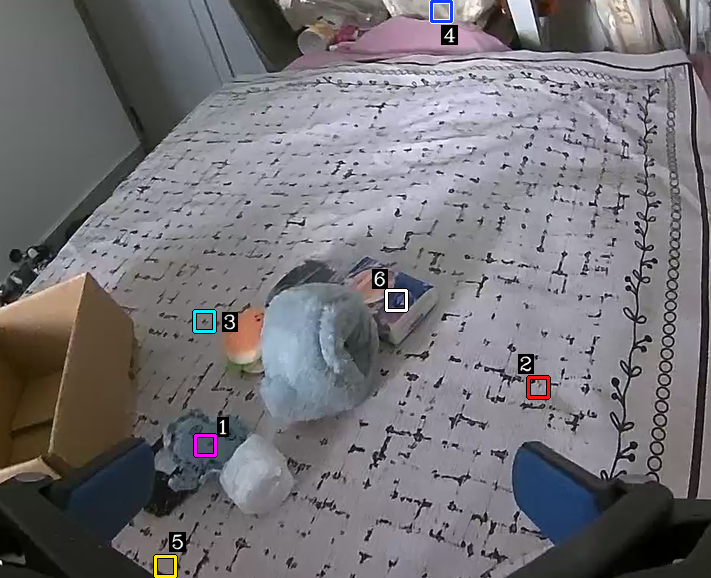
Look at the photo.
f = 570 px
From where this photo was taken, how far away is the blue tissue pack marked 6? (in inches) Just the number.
16.8
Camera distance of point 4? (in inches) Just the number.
36.4
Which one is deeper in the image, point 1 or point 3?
point 3
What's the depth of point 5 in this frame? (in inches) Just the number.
13.3
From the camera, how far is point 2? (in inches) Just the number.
14.7
